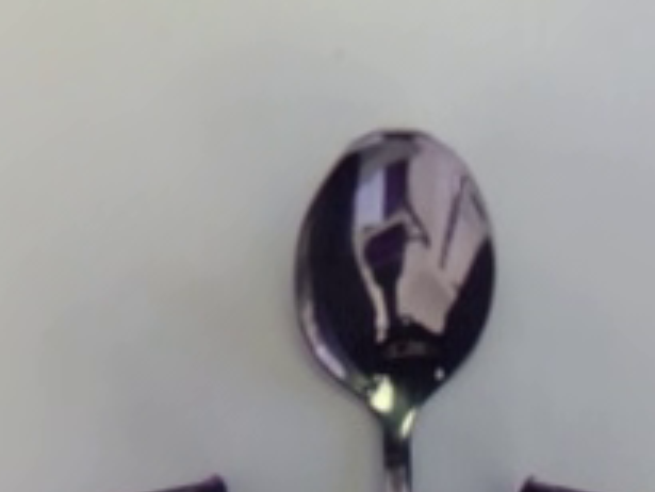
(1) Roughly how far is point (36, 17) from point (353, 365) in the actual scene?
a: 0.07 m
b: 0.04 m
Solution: a: 0.07 m
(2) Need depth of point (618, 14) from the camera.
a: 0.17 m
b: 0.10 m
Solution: b: 0.10 m
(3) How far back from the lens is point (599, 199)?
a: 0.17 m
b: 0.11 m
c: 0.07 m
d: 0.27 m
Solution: b: 0.11 m
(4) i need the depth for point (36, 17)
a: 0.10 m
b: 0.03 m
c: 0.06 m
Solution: a: 0.10 m
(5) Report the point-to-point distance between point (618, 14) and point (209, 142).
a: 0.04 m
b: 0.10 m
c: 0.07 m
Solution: c: 0.07 m
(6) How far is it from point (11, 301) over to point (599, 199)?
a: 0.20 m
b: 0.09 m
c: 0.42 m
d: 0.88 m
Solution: b: 0.09 m
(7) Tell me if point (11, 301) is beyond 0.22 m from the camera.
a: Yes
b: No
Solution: b: No
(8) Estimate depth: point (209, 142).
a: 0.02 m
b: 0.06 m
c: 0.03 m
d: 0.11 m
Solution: d: 0.11 m
